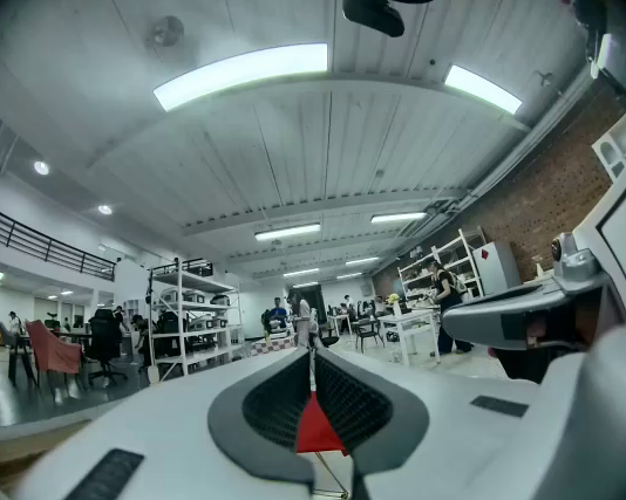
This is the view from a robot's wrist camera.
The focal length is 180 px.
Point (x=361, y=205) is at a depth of 3.18 metres.
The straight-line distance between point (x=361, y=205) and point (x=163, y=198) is 3.33 metres.
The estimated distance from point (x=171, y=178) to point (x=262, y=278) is 4.23 metres.
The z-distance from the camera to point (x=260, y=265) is 5.58 metres.
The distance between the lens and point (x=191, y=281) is 2.60 metres.
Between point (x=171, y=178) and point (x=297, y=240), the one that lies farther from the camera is point (x=297, y=240).
